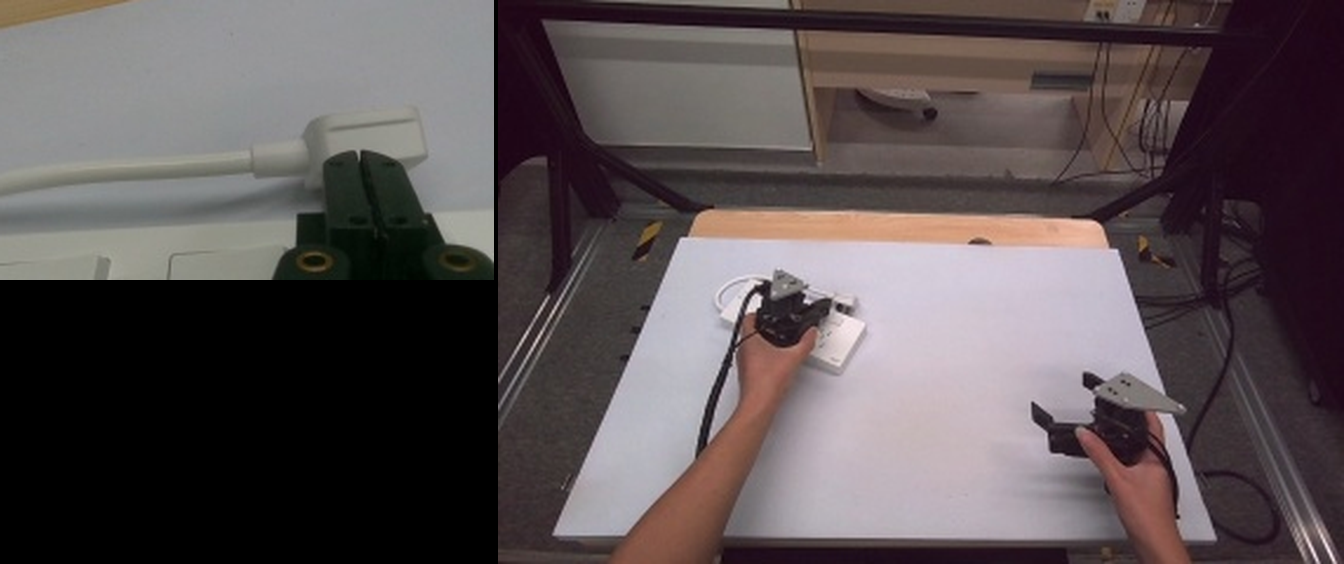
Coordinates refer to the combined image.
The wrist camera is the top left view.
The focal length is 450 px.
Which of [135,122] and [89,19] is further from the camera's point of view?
[89,19]

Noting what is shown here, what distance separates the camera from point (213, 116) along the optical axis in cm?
18.2

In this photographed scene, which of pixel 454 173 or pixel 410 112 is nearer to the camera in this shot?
pixel 410 112

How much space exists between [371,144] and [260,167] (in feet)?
0.110

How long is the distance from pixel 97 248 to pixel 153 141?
2.54 inches

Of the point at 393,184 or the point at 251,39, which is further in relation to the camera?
the point at 251,39

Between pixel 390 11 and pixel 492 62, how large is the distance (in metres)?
0.060

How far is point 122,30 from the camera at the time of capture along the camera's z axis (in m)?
0.224

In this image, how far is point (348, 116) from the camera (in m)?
0.127

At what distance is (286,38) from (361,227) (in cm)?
15.7

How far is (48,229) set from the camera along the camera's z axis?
0.492 ft

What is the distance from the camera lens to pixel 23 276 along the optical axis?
111 mm

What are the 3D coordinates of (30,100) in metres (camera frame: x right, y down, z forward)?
(-0.085, -0.016, 0.193)

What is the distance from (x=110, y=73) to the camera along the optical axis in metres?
0.203

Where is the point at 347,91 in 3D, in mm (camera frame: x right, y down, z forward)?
(43, -21, 189)

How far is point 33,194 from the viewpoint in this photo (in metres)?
0.160

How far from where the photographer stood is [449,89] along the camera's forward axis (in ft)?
0.615

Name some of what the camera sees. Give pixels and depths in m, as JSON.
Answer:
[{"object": "white plug", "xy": [371, 136], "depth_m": 0.125}]
